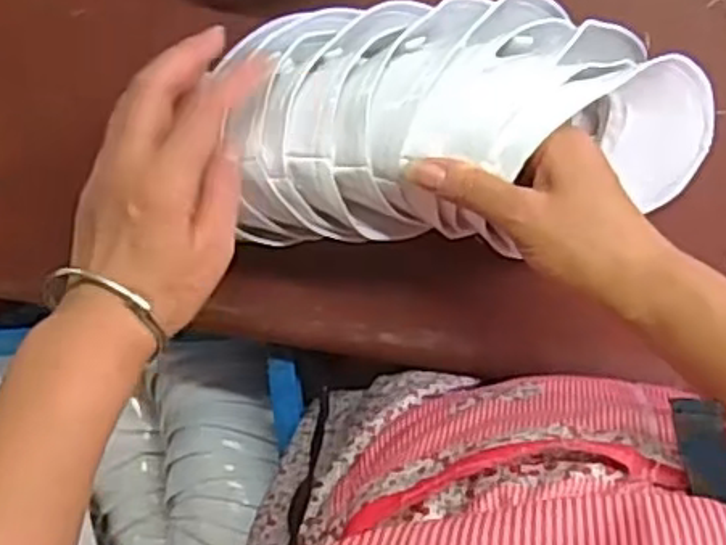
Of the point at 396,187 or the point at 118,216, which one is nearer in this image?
the point at 118,216

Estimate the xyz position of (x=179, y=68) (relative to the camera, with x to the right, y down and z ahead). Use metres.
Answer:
(-0.095, -0.106, 0.460)

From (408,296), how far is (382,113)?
178 mm

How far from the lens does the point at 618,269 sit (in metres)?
0.419

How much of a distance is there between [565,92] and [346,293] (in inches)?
8.72

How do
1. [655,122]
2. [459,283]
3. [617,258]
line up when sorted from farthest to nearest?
[459,283] > [655,122] > [617,258]

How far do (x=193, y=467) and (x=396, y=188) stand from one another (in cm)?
38.9

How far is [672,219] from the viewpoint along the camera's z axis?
57.3cm

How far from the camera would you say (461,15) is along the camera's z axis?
483 millimetres

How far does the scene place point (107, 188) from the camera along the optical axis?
450 millimetres

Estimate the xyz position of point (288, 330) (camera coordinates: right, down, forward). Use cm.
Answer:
(-5.0, 3.7, 62.4)

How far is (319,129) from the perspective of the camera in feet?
1.583

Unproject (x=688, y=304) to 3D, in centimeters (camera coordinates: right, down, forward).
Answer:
(14.6, 1.4, 40.7)

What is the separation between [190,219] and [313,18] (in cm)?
14.7

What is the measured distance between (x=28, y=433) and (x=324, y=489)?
0.519 ft

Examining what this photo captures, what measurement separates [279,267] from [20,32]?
0.765 feet

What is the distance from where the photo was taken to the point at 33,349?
0.443m

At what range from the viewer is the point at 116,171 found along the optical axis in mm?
448

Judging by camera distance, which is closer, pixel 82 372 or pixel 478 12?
pixel 82 372

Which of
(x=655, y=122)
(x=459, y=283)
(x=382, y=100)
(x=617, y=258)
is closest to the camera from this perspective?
(x=617, y=258)

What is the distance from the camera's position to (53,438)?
0.423 metres

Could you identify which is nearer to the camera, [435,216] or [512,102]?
[512,102]

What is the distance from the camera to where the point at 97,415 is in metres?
0.435
